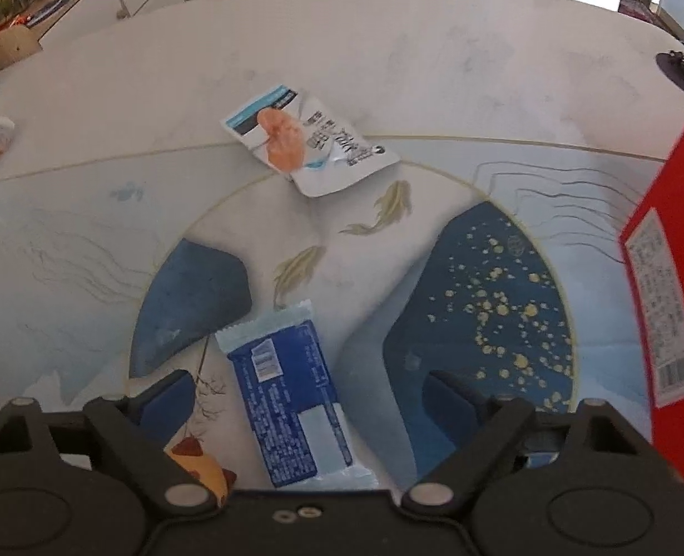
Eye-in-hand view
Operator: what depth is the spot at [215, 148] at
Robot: 28.7cm.
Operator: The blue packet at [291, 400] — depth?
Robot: 18.1cm.
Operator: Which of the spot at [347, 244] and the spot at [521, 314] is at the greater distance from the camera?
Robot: The spot at [347, 244].
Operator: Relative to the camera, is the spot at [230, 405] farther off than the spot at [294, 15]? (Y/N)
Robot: N.
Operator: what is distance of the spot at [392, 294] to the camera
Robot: 21.8cm.
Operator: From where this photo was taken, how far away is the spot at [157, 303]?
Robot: 23.0cm.
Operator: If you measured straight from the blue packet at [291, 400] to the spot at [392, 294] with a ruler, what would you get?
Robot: 7.7cm.
